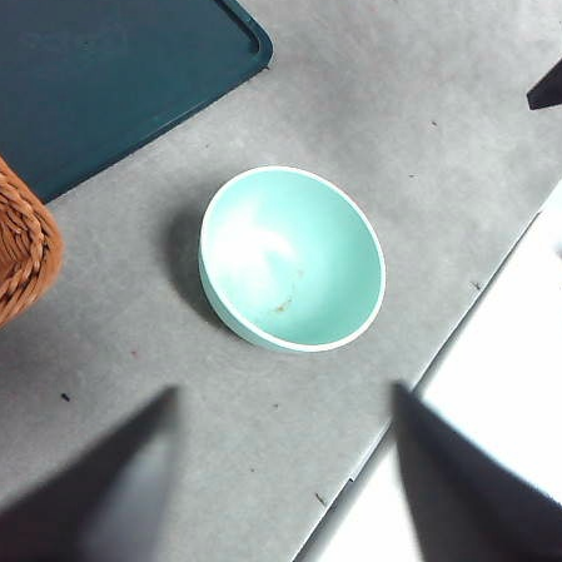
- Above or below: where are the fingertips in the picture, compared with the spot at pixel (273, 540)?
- above
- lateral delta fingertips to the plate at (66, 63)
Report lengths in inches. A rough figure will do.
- 6 in to the left
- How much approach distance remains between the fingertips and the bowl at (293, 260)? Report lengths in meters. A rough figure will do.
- 0.27 m
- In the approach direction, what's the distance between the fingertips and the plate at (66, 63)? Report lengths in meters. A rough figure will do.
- 0.31 m
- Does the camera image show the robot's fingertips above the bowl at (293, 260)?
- no
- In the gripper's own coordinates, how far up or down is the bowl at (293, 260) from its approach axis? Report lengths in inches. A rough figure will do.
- 3 in down
